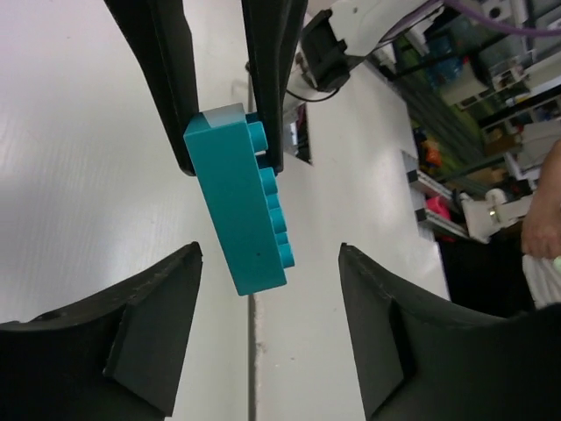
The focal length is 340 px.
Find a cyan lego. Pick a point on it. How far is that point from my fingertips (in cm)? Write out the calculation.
Where the fingertips would meet: pixel (268, 253), depth ≈ 14.9 cm
Cyan lego: pixel (224, 138), depth ≈ 10.6 cm
Ahead = object depth − fingertip depth = 10.6 − 14.9 = -4.3 cm
Right of the fingertips ≈ -1.1 cm
Down from the fingertips ≈ -4.1 cm
Total distance = √(ahead² + right² + down²) = √((-4.3)² + (-1.1)² + (-4.1)²) = 6.0 cm
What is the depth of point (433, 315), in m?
0.072
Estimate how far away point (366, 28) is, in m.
0.408
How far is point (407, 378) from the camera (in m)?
0.069
